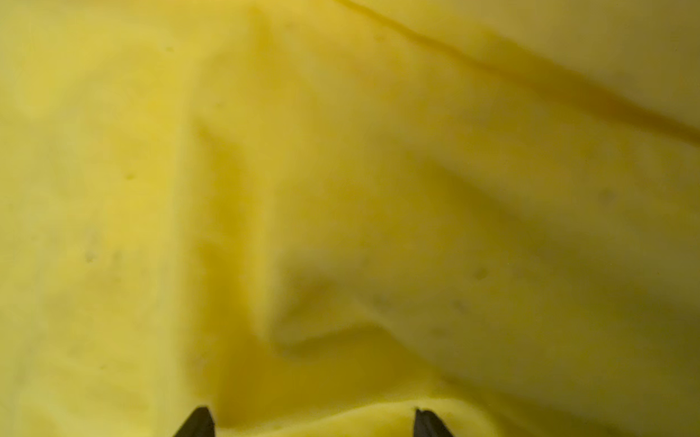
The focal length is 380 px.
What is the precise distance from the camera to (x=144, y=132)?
102mm

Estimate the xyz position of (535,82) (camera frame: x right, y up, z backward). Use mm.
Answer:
(42, 29, -92)

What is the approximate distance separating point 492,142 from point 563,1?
0.099 ft

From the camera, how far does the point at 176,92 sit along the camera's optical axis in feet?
0.319

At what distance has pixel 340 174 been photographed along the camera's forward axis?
100 millimetres

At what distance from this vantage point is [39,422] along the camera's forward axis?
14.0cm

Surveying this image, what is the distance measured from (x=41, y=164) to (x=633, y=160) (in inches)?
6.43

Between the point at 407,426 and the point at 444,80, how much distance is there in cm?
9.4

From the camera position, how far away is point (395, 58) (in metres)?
0.090

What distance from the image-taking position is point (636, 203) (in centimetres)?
9.2

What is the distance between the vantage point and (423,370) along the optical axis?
11.2 centimetres

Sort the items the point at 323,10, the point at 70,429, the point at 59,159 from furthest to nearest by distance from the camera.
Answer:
1. the point at 70,429
2. the point at 59,159
3. the point at 323,10

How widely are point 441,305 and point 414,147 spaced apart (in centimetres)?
4.1

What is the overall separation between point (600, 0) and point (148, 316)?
0.464 ft

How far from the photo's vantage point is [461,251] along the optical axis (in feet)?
0.336

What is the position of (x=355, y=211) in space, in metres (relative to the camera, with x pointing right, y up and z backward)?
(0.001, 0.002, -0.103)

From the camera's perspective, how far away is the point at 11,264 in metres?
0.125

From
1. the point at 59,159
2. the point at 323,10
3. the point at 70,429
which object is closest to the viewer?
the point at 323,10

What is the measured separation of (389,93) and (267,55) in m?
0.032

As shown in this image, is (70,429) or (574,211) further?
(70,429)

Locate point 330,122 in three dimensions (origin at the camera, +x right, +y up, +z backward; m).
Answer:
(-0.006, 0.023, -0.097)

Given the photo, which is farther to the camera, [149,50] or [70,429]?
[70,429]
